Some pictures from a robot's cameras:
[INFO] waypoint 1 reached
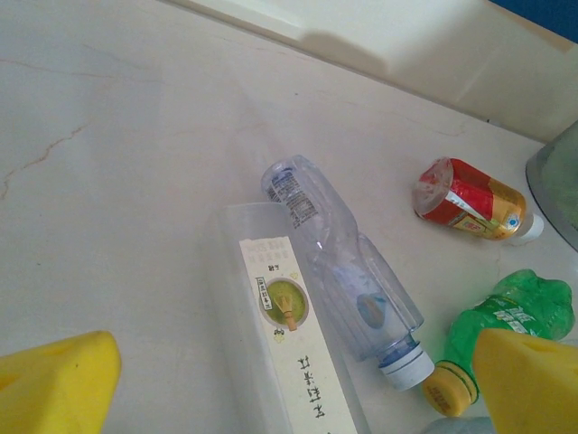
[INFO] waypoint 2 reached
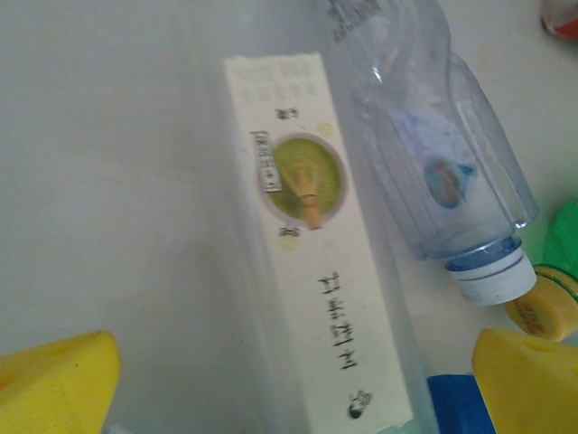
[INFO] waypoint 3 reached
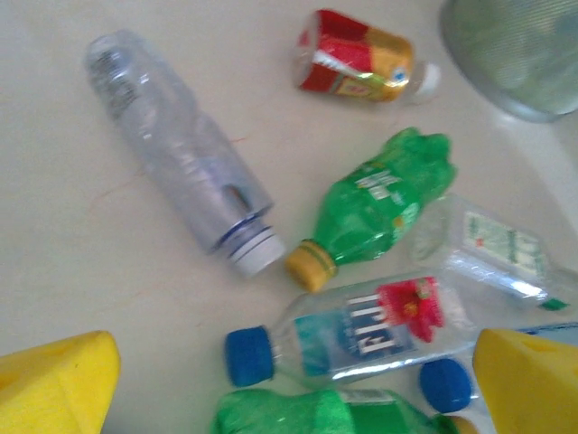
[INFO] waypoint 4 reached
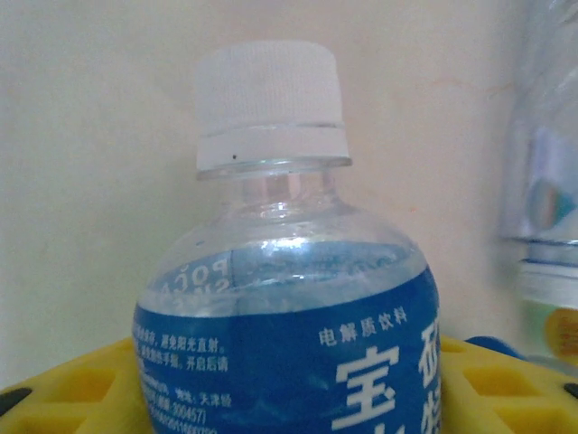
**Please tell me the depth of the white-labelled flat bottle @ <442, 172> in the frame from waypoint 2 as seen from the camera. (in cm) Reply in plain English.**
Roughly 14.0 centimeters.

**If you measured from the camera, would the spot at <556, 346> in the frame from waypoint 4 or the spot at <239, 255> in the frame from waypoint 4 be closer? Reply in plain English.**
The spot at <239, 255> in the frame from waypoint 4 is the nearer one.

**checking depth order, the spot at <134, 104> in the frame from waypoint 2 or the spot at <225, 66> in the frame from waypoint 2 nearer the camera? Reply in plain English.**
The spot at <225, 66> in the frame from waypoint 2 is closest.

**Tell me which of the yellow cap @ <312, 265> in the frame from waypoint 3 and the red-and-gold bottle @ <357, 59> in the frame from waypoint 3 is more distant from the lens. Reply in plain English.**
It's the red-and-gold bottle.

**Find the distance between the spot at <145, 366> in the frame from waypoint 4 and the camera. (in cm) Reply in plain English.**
6.1 centimeters.

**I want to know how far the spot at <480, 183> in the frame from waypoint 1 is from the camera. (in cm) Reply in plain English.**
It's about 33.5 centimeters away.

